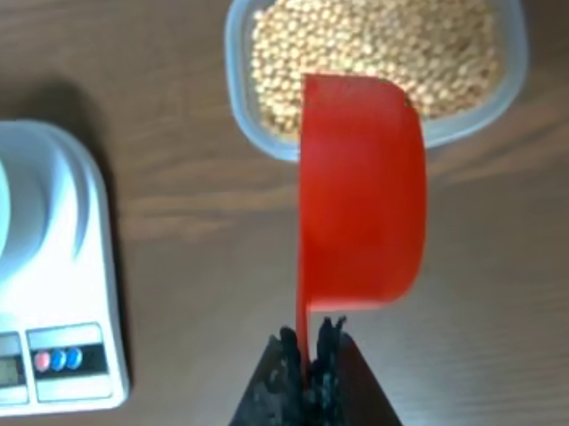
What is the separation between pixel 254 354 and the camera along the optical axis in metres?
0.364

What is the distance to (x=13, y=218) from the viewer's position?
0.336m

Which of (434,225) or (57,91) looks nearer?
(434,225)

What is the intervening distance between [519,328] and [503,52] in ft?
0.531

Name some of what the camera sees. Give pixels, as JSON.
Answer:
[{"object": "scoop", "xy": [361, 204]}]

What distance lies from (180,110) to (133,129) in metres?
0.042

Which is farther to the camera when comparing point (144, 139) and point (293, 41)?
point (144, 139)

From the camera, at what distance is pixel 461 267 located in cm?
32.4

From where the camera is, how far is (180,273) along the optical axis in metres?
0.385

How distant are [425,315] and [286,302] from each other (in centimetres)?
9.2

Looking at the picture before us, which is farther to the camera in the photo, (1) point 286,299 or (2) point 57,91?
(2) point 57,91

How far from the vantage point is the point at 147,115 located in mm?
401

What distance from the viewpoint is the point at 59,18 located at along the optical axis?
434 mm

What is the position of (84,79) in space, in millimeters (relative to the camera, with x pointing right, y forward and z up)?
(-161, 422, 108)

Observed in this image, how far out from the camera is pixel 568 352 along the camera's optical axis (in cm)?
30.3

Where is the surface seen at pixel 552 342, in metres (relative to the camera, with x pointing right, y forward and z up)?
(0.157, 0.306, -0.076)

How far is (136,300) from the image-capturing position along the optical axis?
39.5cm
